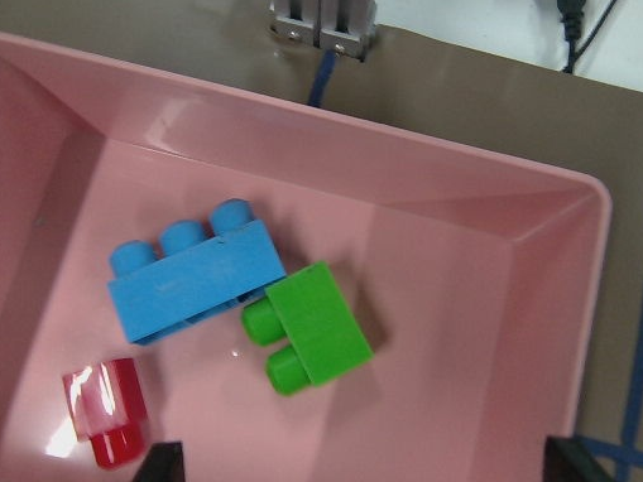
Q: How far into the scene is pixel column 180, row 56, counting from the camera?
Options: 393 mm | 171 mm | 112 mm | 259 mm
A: 393 mm
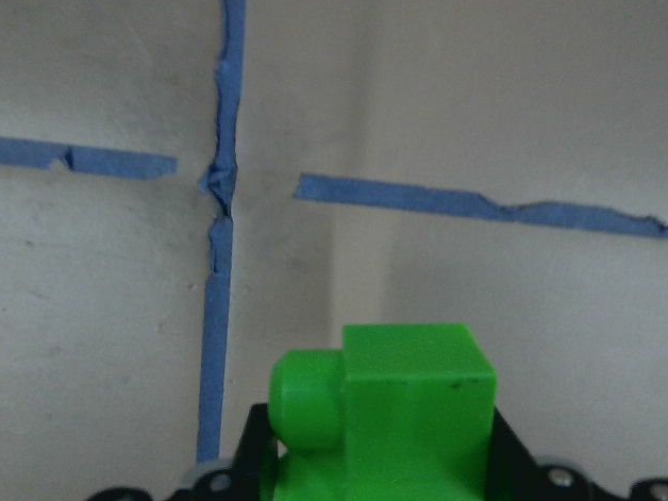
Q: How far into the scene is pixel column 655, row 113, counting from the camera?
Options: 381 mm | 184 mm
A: 184 mm
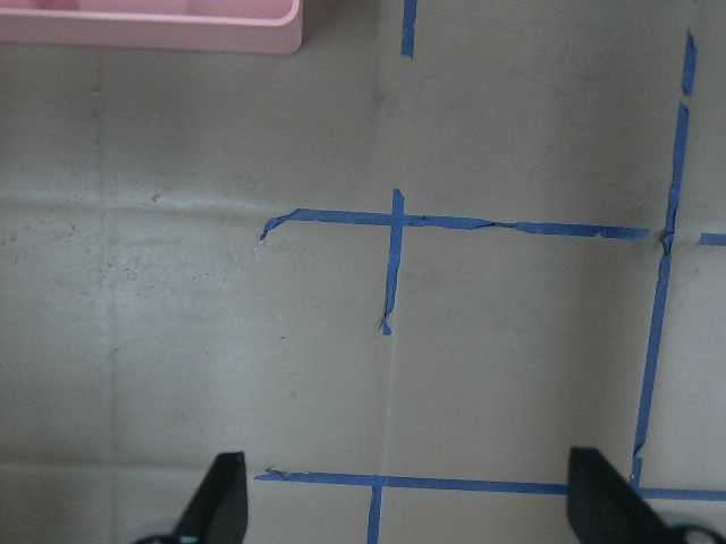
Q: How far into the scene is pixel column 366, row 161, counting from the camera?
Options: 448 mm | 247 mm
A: 448 mm
